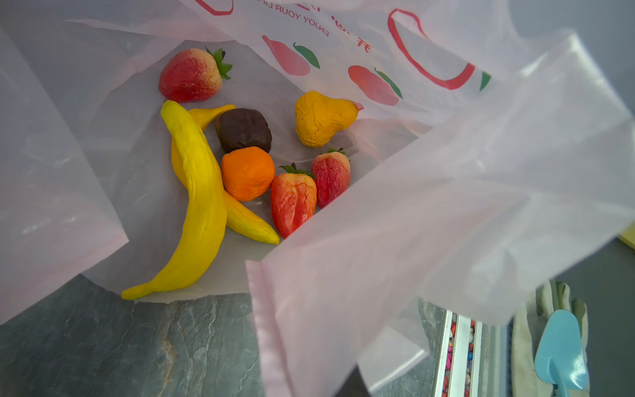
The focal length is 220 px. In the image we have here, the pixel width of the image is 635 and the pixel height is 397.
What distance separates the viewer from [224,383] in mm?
203

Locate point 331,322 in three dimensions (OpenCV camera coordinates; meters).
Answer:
(0.004, 0.043, 0.082)

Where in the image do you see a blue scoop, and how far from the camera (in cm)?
[560,350], 30.4 cm

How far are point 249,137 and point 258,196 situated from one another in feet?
0.20

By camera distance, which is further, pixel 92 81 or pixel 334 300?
pixel 92 81

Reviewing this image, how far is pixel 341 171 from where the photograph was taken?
27.0cm

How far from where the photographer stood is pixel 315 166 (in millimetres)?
278

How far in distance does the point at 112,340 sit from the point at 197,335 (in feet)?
0.21

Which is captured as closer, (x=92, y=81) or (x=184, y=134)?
(x=184, y=134)

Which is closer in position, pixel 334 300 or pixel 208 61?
pixel 334 300

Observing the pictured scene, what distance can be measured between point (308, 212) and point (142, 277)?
16.9 centimetres

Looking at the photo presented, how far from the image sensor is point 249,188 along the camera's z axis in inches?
9.20

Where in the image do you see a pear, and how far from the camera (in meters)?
(320,118), 0.279 meters

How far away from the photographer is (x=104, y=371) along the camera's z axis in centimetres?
18.4

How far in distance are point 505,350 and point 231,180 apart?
41.3 cm

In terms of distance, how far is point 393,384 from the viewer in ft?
0.81

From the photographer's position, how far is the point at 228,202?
23.2 centimetres

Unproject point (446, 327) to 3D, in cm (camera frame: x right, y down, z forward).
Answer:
(16.4, 16.0, 29.2)

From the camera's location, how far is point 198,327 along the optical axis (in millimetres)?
212

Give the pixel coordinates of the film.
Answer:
[377,275]
